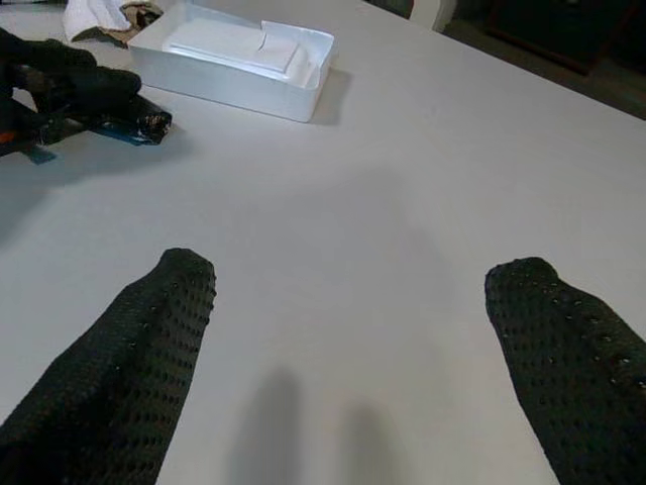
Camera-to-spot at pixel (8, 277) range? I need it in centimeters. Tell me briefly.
The camera is 19.0 centimeters from the spot at pixel (8, 277).

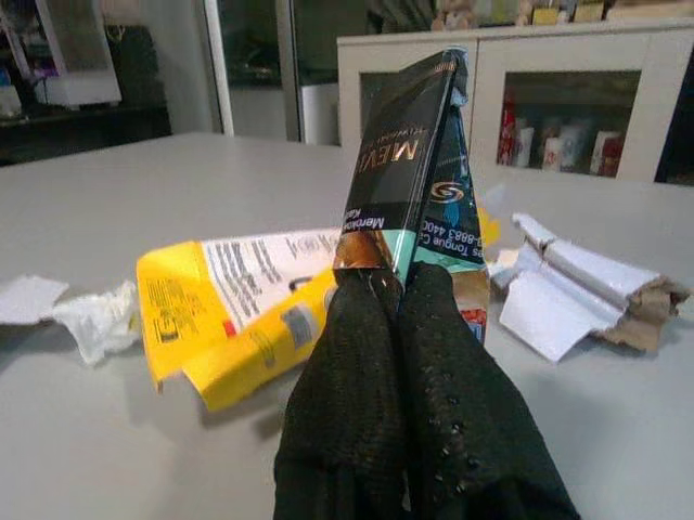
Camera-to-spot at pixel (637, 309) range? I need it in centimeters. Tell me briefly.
The camera is 24.5 centimeters from the spot at pixel (637, 309).

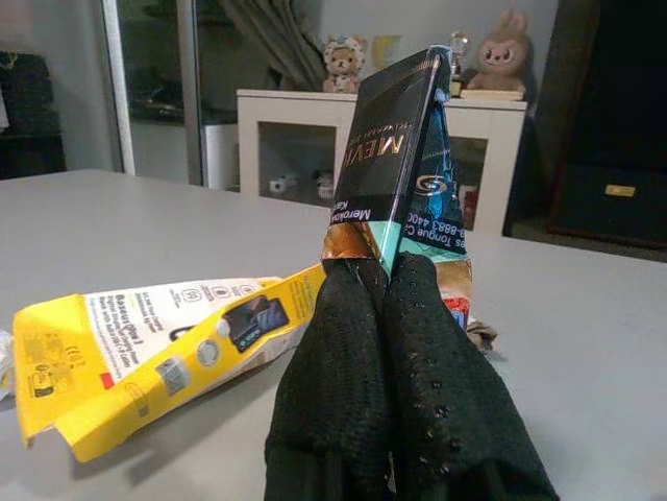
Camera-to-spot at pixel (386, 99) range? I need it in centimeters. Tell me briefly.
The camera is 11.3 centimeters from the spot at pixel (386, 99).

